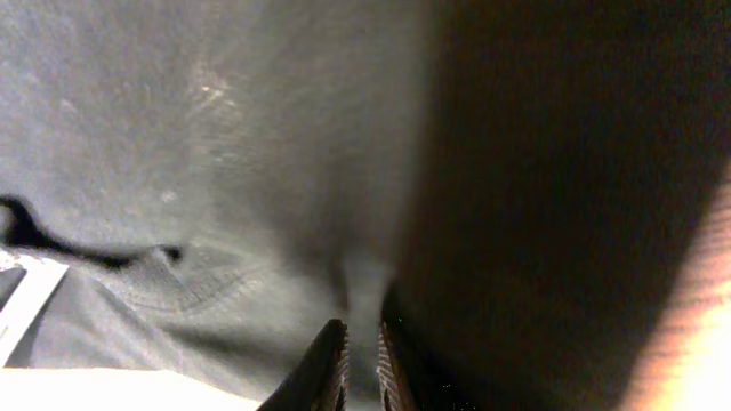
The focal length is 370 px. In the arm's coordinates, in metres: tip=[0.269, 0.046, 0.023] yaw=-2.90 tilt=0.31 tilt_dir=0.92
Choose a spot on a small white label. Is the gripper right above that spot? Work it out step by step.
Small white label: at (37, 296)
Going straight down, the gripper lands at: (367, 320)
Gap right in the picture ≈ -0.138 m
Gap up in the picture ≈ -0.034 m, after correcting for the viewing angle (in raw pixels, the point is above the landing spot)
Picture right, in the arm's axes = (cos(yaw), sin(yaw)) = (cos(-2.90), sin(-2.90)) = (-0.971, -0.239)
Picture up, in the arm's axes = (-sin(yaw), cos(yaw)) = (0.239, -0.971)
Move = gap right × picture right + gap up × picture up = -0.138 × (-0.971, -0.239) + (-0.034) × (0.239, -0.971) = (0.126, 0.066) m
Target = tip + move = (0.269, 0.046) + (0.126, 0.066) = (0.395, 0.112) m
Distance to move = √(0.126² + 0.066²) = 0.142 m
Lined up (within 0.02 m)? 0.142 ≥ 0.02, so no
